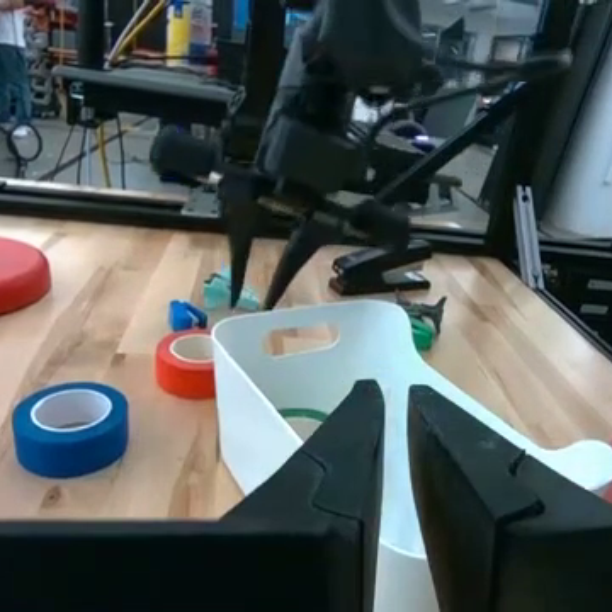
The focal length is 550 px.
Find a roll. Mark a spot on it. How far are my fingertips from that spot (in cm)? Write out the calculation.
Where the fingertips would meet: at (395, 408), depth ~ 11.0 cm
Roll: at (70, 422), depth ~ 33.3 cm
Forward = object depth - fingertip depth = 33.3 - 11.0 = 22.3 cm
Right of the fingertips ~ -17.7 cm
Down from the fingertips ~ 4.8 cm
Total distance = sqrt(forward**2 + right**2 + down**2) = sqrt(22.3**2 + (-17.7)**2 + 4.8**2) = 28.9 cm
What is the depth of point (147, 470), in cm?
33.0
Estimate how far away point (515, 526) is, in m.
0.057
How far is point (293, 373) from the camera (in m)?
0.345
